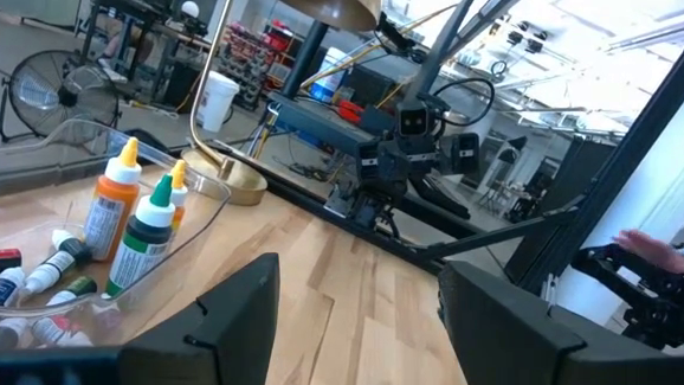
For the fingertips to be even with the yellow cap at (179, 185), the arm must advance 23.2 cm.
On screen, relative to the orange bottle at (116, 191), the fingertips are lower.
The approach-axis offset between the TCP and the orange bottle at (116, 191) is 22.4 cm.
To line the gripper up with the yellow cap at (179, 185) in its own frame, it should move 14.5 cm left and 4.5 cm down.
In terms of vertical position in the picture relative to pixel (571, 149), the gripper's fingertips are further down.
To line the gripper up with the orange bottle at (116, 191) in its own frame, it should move 19.9 cm left and 4.8 cm down.
